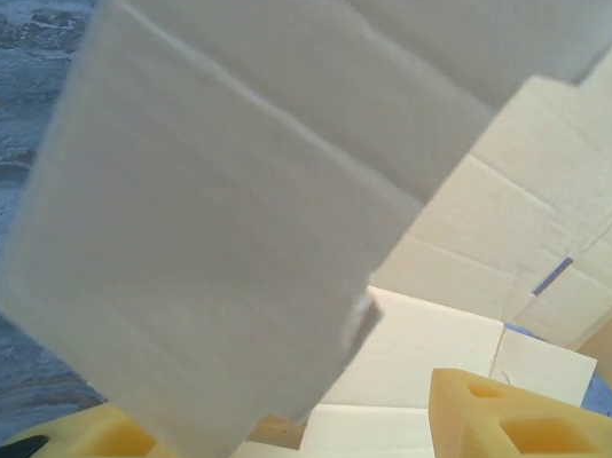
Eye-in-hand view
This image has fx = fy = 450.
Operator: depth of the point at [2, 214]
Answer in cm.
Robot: It's roughly 21 cm from the lens.
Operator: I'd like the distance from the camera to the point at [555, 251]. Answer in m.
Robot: It's about 0.15 m away.
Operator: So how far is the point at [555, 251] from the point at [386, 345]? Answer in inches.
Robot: 3 in or so.
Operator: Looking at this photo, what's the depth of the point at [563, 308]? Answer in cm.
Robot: The point at [563, 308] sits about 17 cm away.
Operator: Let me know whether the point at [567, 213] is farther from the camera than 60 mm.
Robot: Yes
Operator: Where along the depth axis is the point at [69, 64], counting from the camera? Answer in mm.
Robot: I'd say 274 mm.
